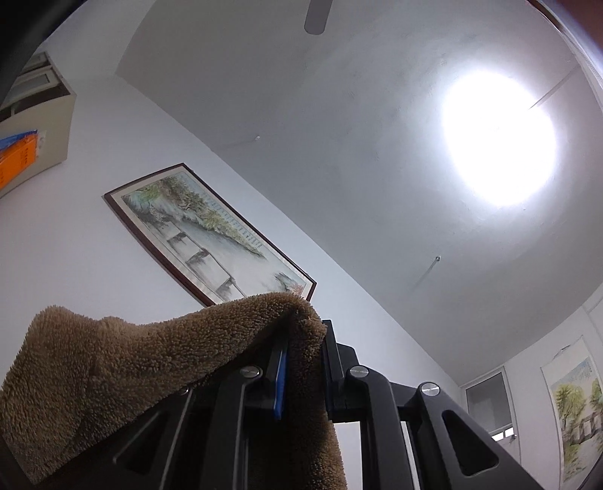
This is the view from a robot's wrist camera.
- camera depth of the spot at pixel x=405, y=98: 41.6 inches
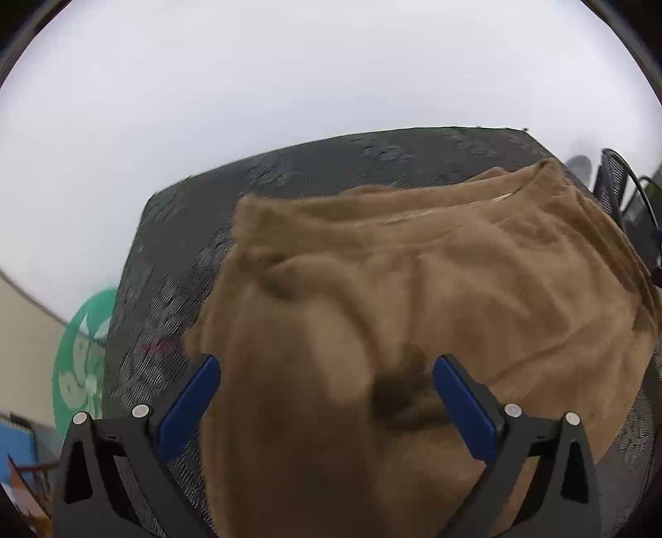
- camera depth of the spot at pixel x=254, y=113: 11.6 inches
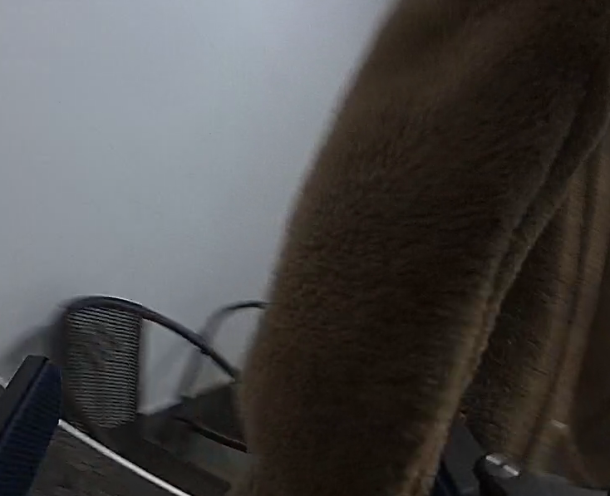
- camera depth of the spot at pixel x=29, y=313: 40.2 inches
